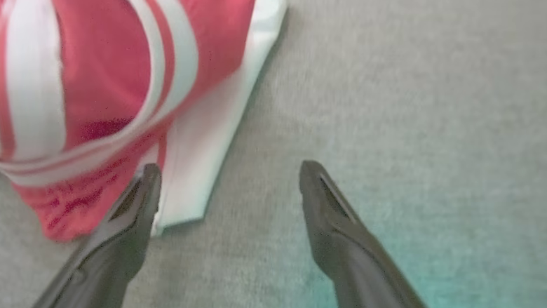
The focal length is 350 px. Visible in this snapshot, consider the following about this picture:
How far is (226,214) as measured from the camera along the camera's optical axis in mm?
126

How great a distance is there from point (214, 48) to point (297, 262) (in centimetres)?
8.0

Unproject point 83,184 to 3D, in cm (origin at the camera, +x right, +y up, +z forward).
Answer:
(-7.4, -1.2, 12.6)

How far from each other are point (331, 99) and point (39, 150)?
11.6cm

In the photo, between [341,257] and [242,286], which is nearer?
[341,257]

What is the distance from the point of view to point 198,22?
0.115 meters

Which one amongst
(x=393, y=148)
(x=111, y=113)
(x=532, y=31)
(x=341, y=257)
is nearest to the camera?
(x=341, y=257)

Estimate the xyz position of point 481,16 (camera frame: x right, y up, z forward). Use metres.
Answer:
(0.105, 0.070, 0.187)

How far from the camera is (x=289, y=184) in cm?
13.1

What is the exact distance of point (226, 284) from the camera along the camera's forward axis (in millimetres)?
111

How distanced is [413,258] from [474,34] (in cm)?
12.3

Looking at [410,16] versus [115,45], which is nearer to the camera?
[115,45]

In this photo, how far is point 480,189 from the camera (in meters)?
0.123

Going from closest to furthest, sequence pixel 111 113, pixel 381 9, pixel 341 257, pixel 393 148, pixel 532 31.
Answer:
pixel 341 257
pixel 111 113
pixel 393 148
pixel 532 31
pixel 381 9

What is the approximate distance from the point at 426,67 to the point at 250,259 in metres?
0.116

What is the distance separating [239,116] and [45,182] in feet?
0.265

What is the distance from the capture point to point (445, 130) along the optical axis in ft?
0.460

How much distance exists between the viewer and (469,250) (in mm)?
112

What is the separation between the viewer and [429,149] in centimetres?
13.5

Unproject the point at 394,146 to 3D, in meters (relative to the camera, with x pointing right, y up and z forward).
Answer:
(0.045, 0.003, 0.137)

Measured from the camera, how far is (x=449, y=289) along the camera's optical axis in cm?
10.6

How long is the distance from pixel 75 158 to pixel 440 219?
0.123 meters
